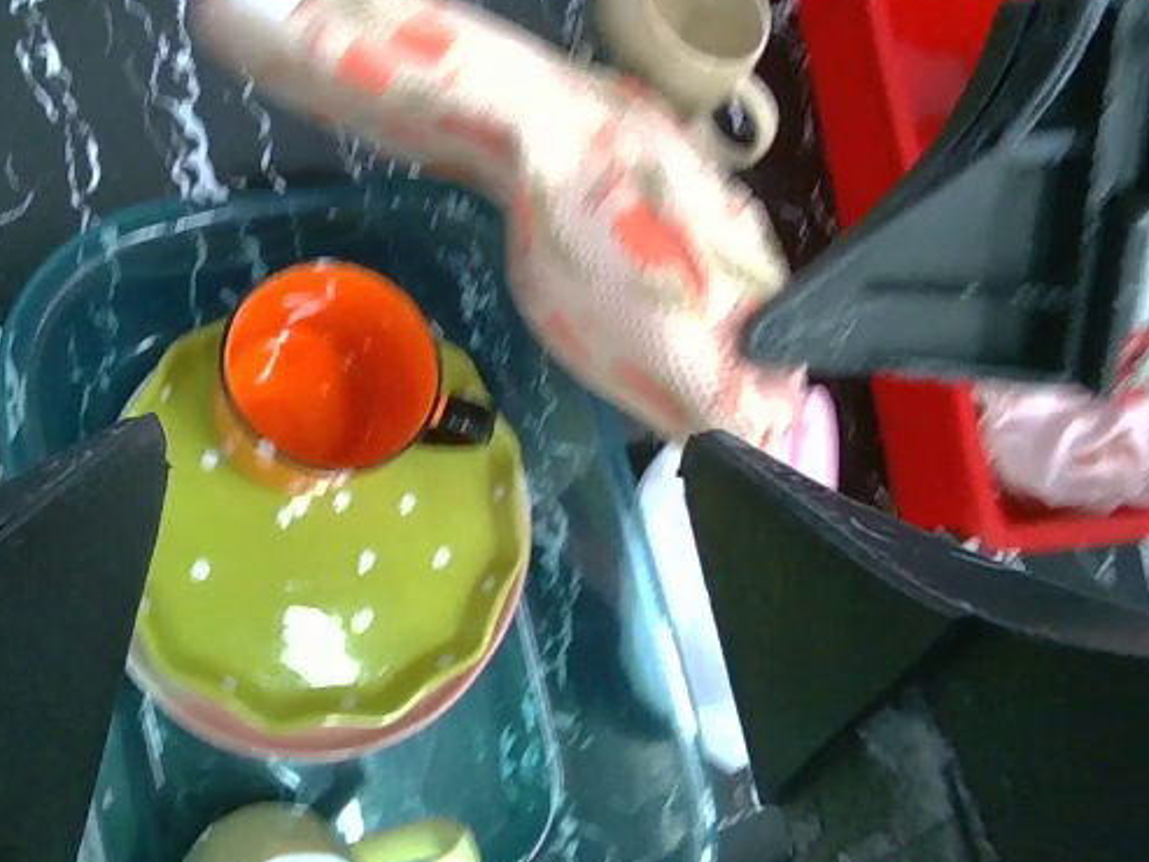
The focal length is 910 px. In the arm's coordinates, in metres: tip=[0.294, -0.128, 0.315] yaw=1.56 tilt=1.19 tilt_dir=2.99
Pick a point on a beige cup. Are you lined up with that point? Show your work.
Beige cup: at (264, 842)
Going straight down, the gripper lands at: (225, 550)
Error right in the picture ≈ 0.013 m
Error up in the picture ≈ -0.104 m
Picture right, in the arm's axes = (cos(yaw), sin(yaw)) = (cos(1.56), sin(1.56)) = (0.011, 1.000)
Picture up, in the arm's axes = (-sin(yaw), cos(yaw)) = (-1.000, 0.011)
Move = error right × picture right + error up × picture up = 0.013 × (0.011, 1.000) + (-0.104) × (-1.000, 0.011) = (0.104, 0.012) m
Goal = tip + move = (0.294, -0.128) + (0.104, 0.012) = (0.398, -0.116) m
Length of the move = √(0.104² + 0.012²) = 0.105 m
Lined up (within 0.02 m)? 0.105 ≥ 0.02, so no
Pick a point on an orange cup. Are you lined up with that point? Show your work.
Orange cup: at (332, 364)
Going straight down, the gripper lands at: (225, 550)
Error right in the picture ≈ 0.043 m
Error up in the picture ≈ 0.088 m
Picture right, in the arm's axes = (cos(yaw), sin(yaw)) = (cos(1.56), sin(1.56)) = (0.011, 1.000)
Picture up, in the arm's axes = (-sin(yaw), cos(yaw)) = (-1.000, 0.011)
Move = error right × picture right + error up × picture up = 0.043 × (0.011, 1.000) + 0.088 × (-1.000, 0.011) = (-0.088, 0.044) m
Goal = tip + move = (0.294, -0.128) + (-0.088, 0.044) = (0.206, -0.084) m
Length of the move = √((-0.088)² + 0.044²) = 0.098 m
Lined up (within 0.02 m)? 0.098 ≥ 0.02, so no
